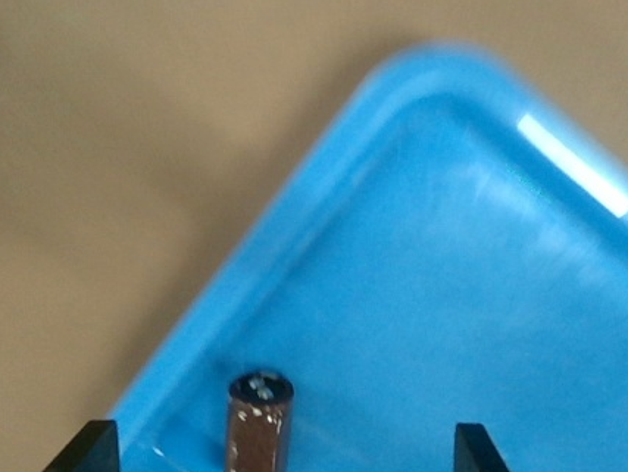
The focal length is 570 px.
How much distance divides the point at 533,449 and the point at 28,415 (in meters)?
0.254

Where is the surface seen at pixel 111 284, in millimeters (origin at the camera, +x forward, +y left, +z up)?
(267, 95, -23)

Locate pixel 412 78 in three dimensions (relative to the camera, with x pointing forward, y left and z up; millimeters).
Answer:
(206, -36, 57)

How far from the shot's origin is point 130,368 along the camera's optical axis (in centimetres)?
27.9

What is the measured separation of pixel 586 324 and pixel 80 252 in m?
0.236

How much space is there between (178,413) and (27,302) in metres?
0.090

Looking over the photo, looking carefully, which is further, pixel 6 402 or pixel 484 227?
pixel 6 402

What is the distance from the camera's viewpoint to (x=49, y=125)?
0.249 metres

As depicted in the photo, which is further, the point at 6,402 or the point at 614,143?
the point at 6,402

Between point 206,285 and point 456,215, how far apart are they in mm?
118

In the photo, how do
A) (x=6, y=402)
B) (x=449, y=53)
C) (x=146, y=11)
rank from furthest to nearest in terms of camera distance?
1. (x=6, y=402)
2. (x=146, y=11)
3. (x=449, y=53)

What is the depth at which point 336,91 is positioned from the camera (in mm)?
240

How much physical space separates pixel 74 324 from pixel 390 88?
184 mm

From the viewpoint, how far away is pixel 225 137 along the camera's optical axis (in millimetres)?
247

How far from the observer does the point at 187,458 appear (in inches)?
11.21

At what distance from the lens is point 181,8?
0.767ft

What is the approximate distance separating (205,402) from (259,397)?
4.6 centimetres

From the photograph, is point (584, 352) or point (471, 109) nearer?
point (471, 109)

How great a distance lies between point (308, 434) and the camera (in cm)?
28.3

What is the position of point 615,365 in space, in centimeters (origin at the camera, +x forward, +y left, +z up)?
(26.4, -14.2, -6.1)

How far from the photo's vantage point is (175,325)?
0.271 m

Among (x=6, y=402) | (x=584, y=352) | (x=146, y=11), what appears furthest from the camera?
(x=6, y=402)

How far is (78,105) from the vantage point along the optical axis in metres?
0.246
